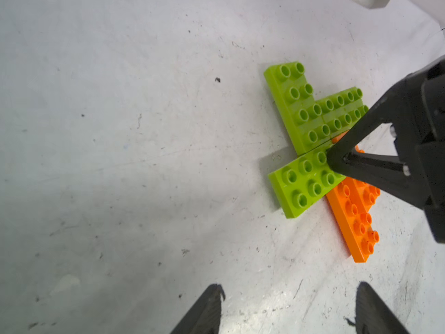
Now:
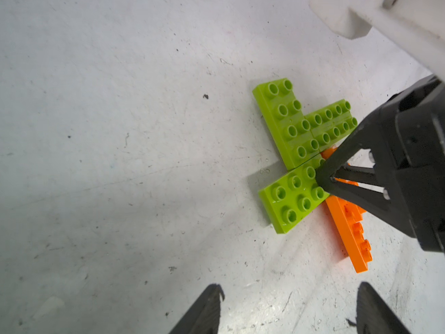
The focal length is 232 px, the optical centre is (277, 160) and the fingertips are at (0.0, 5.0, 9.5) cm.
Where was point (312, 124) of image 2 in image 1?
[324, 109]
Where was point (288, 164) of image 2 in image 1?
[298, 149]
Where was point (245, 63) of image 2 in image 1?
[257, 47]
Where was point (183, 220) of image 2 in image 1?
[196, 203]
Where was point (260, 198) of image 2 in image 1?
[271, 183]
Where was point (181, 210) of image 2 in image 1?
[194, 194]
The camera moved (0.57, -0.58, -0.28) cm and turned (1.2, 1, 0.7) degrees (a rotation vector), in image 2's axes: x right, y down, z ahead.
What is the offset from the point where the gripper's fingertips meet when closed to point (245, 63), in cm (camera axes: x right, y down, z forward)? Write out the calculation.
Same point in image 1: (257, 47)
Lens distortion: small, but non-square pixels can throw off triangulation
Depth by eye ≈ 18.6 cm
Right of the camera ≈ -2.6 cm
Down from the camera ≈ -7.3 cm
Offset = (right, down, depth) - fingertips = (-2.6, -7.3, 18.6) - (0.0, 5.0, 9.5) = (-2.6, -12.3, 9.1) cm
Between the fingers? no
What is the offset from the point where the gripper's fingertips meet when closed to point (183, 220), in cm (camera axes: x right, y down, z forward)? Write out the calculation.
Same point in image 1: (196, 203)
Lens distortion: small, but non-square pixels can throw off triangulation
Depth by eye ≈ 13.3 cm
Right of the camera ≈ -5.4 cm
Down from the camera ≈ 3.2 cm
Offset = (right, down, depth) - fingertips = (-5.4, 3.2, 13.3) - (0.0, 5.0, 9.5) = (-5.4, -1.8, 3.8) cm
Between the fingers? no
